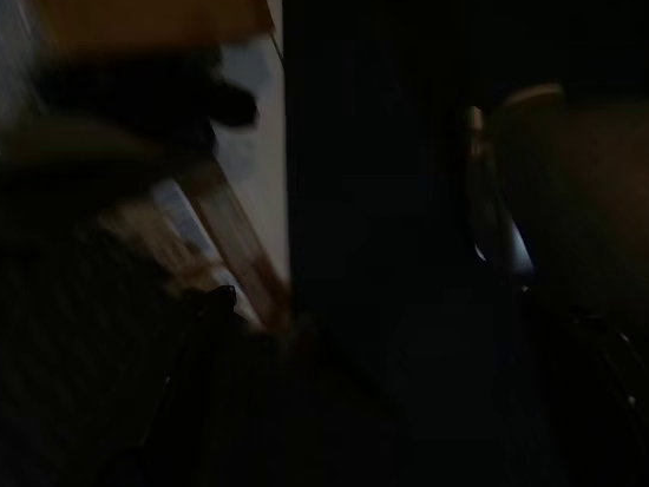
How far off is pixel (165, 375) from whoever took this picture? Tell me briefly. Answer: I'd say 80 mm.
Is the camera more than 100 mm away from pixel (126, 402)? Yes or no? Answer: No.
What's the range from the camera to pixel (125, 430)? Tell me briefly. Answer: I'd say 70 mm.
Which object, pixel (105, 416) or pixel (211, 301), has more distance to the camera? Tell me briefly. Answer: Pixel (211, 301) is more distant.
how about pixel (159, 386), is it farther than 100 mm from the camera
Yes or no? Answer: No.
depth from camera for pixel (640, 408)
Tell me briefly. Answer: Its depth is about 68 mm.
